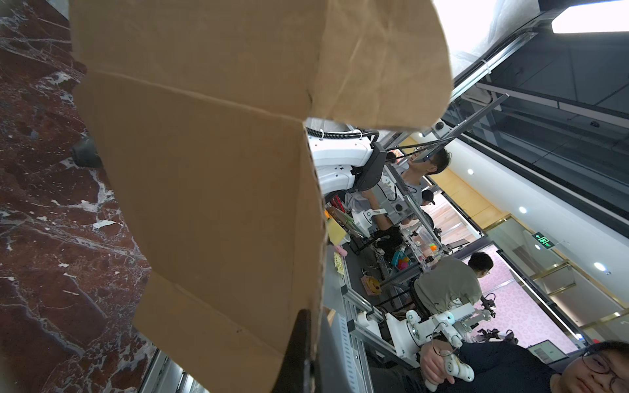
Operator: How far from the camera would you say point (194, 64) is, in cm?
Robot: Approximately 7.9 centimetres.
Operator: Estimate how far from the lens point (52, 265) is. (in cm)
Robot: Approximately 27.6 centimetres.
Operator: How far is point (120, 101) from where the picture was taken, in cm?
Robot: Approximately 10.6 centimetres.
Operator: Estimate the camera's range to point (87, 177). (in cm)
Robot: Approximately 36.4 centimetres.
Operator: Judge whether point (336, 311) lies more than 100 centimetres away from the camera. Answer yes or no.
Robot: No.
Operator: Which sits further from the lens, point (139, 109) or point (307, 340)?
Robot: Point (139, 109).
Operator: Between point (307, 340) and point (139, 109), how far is it, in cm?
Robot: Approximately 11.7 centimetres.
